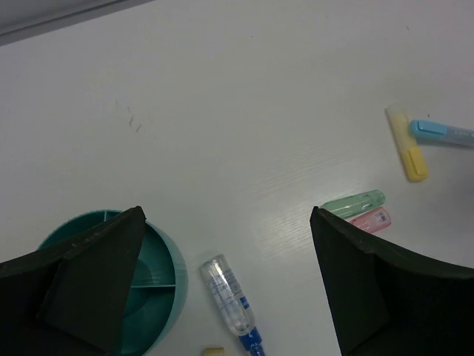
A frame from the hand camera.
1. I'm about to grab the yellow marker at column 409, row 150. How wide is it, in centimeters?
2.4cm.
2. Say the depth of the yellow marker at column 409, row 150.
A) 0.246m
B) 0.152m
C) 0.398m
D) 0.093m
C
